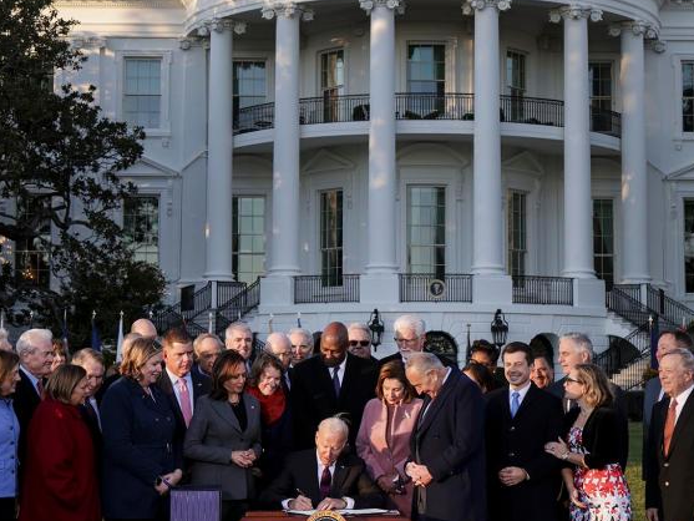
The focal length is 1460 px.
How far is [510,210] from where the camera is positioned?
121 feet

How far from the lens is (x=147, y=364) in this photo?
9244 millimetres

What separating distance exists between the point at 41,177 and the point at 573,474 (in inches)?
945

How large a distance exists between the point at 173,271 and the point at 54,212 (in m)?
5.22

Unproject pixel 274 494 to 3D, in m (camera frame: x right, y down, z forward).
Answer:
(-0.47, 1.51, 9.49)

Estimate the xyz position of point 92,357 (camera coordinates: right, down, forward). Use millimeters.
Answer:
(-1683, 639, 9719)

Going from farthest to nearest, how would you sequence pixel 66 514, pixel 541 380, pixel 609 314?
pixel 609 314 > pixel 541 380 > pixel 66 514

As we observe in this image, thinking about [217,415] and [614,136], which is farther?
[614,136]

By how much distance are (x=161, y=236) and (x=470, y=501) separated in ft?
96.8

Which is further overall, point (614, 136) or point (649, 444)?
point (614, 136)

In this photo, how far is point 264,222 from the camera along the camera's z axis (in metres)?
38.0

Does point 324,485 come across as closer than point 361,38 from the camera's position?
Yes

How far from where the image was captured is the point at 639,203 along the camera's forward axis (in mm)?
35581

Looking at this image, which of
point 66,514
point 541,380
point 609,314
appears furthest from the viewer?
point 609,314

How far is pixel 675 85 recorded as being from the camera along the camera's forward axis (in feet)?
126

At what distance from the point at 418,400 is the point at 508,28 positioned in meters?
28.3

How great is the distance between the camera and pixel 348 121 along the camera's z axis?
115 ft

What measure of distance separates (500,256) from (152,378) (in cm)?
2463

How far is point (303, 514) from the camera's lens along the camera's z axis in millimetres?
8787

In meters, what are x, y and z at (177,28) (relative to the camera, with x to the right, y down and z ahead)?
(-4.47, -6.13, 38.48)

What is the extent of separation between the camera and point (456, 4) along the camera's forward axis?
35.0 metres

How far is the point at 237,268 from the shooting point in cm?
3779

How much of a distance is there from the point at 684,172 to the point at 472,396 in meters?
30.4
